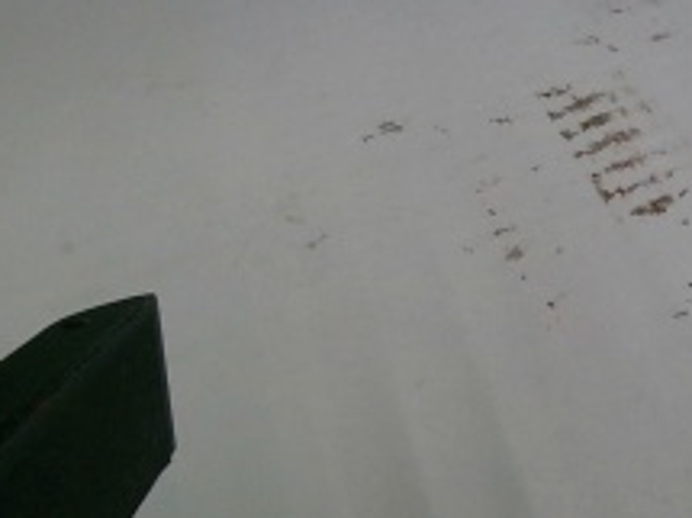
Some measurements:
hey which is further back, the spot at (x=188, y=11) or the spot at (x=172, y=371)
Use a full sentence. Of the spot at (x=188, y=11) and the spot at (x=172, y=371), the more distant from the viewpoint is the spot at (x=188, y=11).
Check: the spot at (x=484, y=223) nearer than 500 millimeters to camera? Answer yes or no. yes
Please report the distance between the lens and the spot at (x=339, y=287). I need it in mm. A rough figure will do. Use a full sentence. Relative to the camera, the spot at (x=339, y=287) sits at a depth of 233 millimeters.
Camera distance of the spot at (x=571, y=333), in mm? A rough figure will do. Use a full sentence. The spot at (x=571, y=333) lies at roughly 212 millimeters from the camera.
Please report the distance between the lens and the spot at (x=259, y=191). I need it in mm. A rough figure will do. Use a full sentence. In camera coordinates, the spot at (x=259, y=191) has a depth of 261 millimeters.
Where along the depth axis is the spot at (x=4, y=242), counting from the camera, in mm? A rough figure will do. Use a full sentence. The spot at (x=4, y=242) has a depth from the camera of 261 millimeters.
Give the 3D distance separating the spot at (x=484, y=223) and the spot at (x=172, y=371). I need it in mm. A rough figure will do. Use a full sentence. Between the spot at (x=484, y=223) and the spot at (x=172, y=371), the distance is 113 millimeters.
